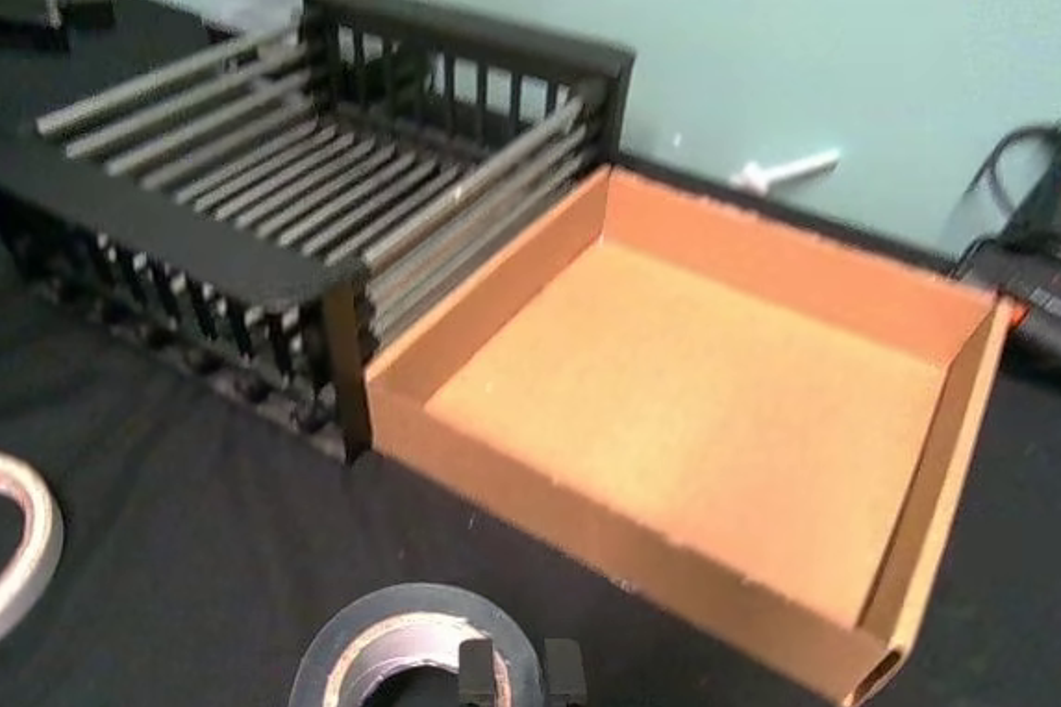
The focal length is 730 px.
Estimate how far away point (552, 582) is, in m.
0.259
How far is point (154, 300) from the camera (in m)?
0.335
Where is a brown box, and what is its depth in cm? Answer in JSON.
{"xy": [724, 402], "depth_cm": 32.2}
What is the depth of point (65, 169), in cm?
28.1
